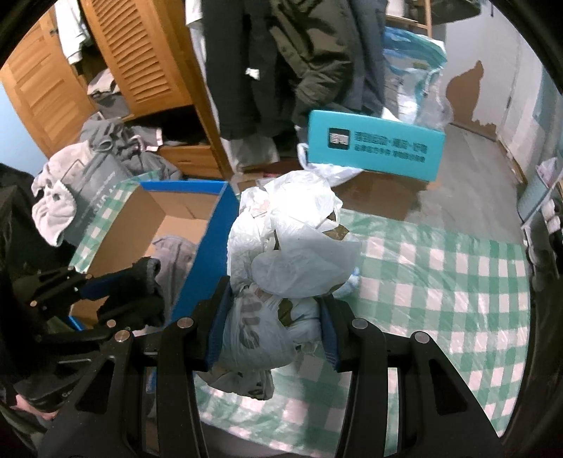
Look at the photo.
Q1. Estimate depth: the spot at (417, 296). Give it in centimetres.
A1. It's roughly 27.7 centimetres from the lens.

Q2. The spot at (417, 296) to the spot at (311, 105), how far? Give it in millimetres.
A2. Just about 438 millimetres.

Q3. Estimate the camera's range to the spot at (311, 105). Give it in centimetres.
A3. Approximately 42.9 centimetres.

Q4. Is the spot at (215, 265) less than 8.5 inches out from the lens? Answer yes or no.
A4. no

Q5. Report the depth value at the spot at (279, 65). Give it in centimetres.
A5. It's about 44.4 centimetres away.

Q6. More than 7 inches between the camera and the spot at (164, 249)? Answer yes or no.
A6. yes

